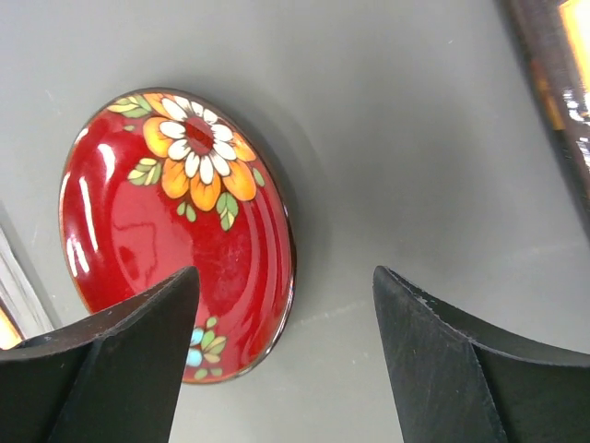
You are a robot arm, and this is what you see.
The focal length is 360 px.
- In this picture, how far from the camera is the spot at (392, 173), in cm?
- 15.5 centimetres
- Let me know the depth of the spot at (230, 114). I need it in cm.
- 17.9 centimetres
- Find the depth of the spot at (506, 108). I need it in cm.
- 13.4 centimetres
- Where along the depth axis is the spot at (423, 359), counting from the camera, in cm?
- 9.4 centimetres
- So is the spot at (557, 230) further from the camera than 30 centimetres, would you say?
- no
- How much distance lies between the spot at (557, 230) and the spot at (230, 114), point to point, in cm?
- 14.9 centimetres
